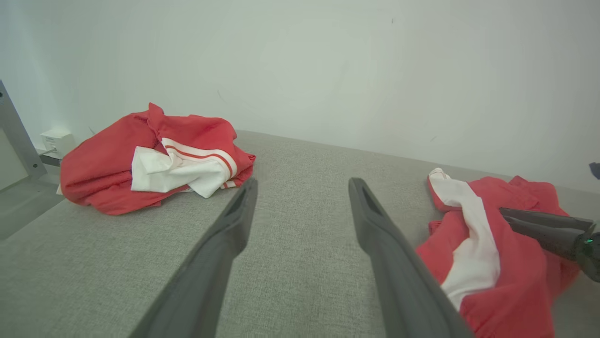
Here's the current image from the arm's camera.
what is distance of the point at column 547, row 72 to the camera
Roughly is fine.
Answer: Close to 48 cm.
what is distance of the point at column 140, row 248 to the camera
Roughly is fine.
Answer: Close to 22 cm.
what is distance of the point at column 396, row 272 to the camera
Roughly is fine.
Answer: Close to 7 cm.
